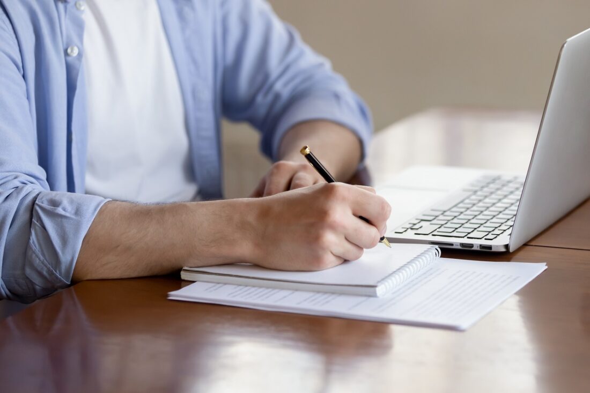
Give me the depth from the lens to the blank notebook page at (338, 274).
Roughly 1068 millimetres from the viewpoint.
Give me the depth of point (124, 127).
Roughly 1508 millimetres from the viewpoint.
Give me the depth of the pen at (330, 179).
Roughly 1185 millimetres from the viewpoint.
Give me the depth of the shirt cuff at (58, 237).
Roughly 1114 millimetres from the viewpoint.
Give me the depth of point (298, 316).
Roughly 997 millimetres from the viewpoint.
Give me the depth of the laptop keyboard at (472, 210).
Roughly 1280 millimetres from the viewpoint.
